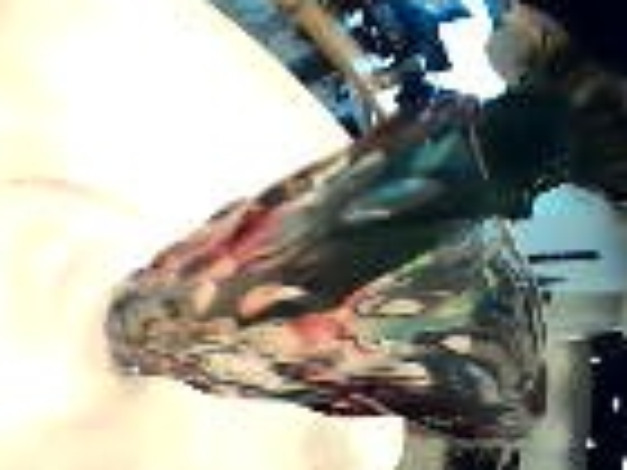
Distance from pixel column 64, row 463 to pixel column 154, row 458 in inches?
3.5
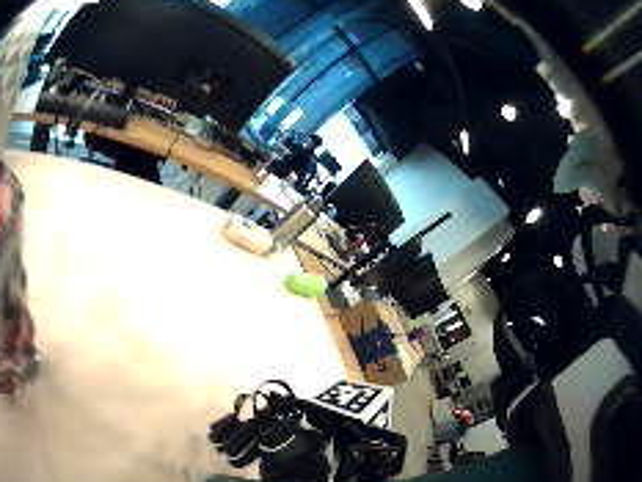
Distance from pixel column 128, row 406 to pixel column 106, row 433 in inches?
1.7
